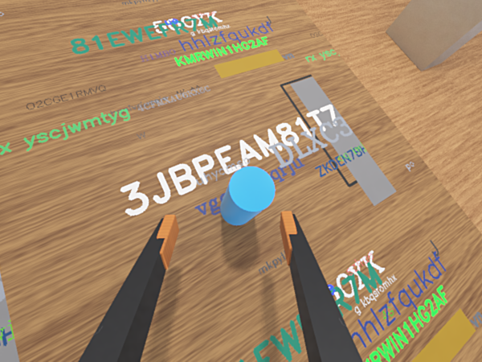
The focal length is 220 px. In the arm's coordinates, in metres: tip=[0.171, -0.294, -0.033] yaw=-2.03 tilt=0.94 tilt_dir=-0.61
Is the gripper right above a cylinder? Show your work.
Cylinder: at (247, 195)
Where the gripper would land if lowered vertically: (220, 231)
Error right in the picture ≈ 0.011 m
Error up in the picture ≈ 0.014 m
Picture right, in the arm's axes = (cos(yaw), sin(yaw)) = (cos(-2.03), sin(-2.03)) = (-0.443, -0.896)
Picture up, in the arm's axes = (-sin(yaw), cos(yaw)) = (0.896, -0.443)
Move = error right · picture right + error up · picture up = 0.011 · (-0.443, -0.896) + 0.014 · (0.896, -0.443) = (0.008, -0.016) m
Goal = tip + move = (0.171, -0.294) + (0.008, -0.016) = (0.179, -0.310) m
Length of the move = √(0.008² + (-0.016)²) = 0.018 m
Lined up (within 0.02 m)? 0.018 < 0.02, so yes
